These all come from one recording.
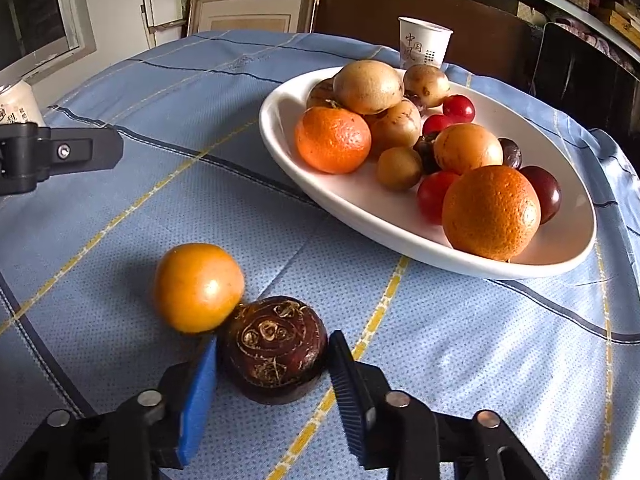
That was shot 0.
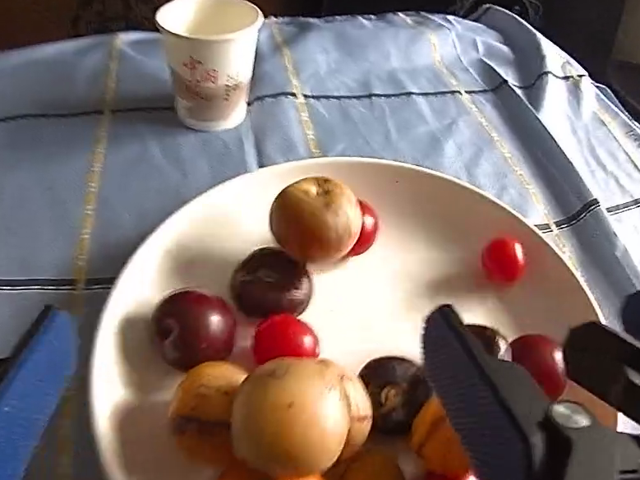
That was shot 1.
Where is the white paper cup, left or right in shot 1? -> Left.
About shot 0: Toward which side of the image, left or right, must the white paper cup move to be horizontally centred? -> Left.
